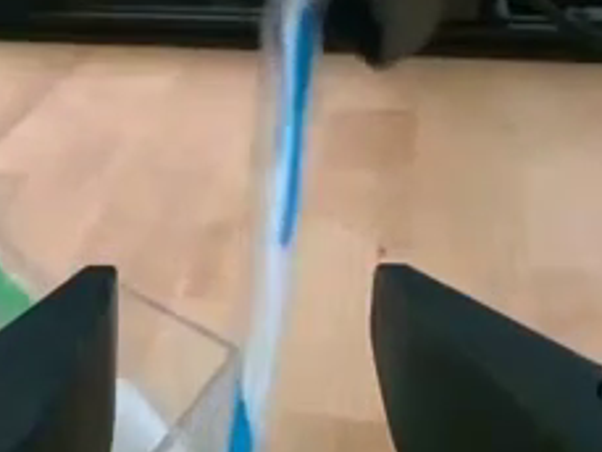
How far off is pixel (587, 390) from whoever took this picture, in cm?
7.7 centimetres
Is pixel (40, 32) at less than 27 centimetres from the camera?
No
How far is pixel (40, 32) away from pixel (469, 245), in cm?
32.5 centimetres
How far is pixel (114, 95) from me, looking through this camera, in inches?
19.0 inches
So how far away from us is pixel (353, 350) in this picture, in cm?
32.5 centimetres
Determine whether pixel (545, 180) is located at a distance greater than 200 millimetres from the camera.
Yes
